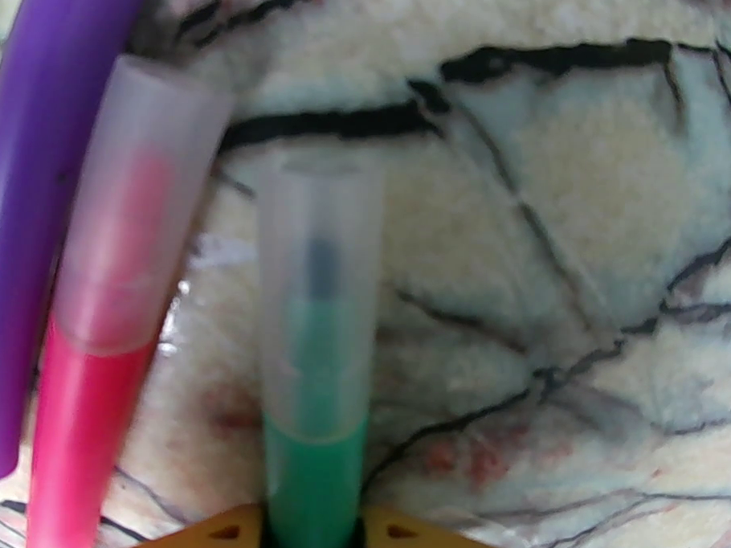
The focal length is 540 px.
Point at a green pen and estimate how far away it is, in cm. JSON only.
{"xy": [320, 210], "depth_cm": 6.1}
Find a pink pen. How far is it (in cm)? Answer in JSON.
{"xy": [159, 128], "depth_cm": 5.8}
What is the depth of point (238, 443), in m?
0.09
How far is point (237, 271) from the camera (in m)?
0.07
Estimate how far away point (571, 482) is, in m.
0.09
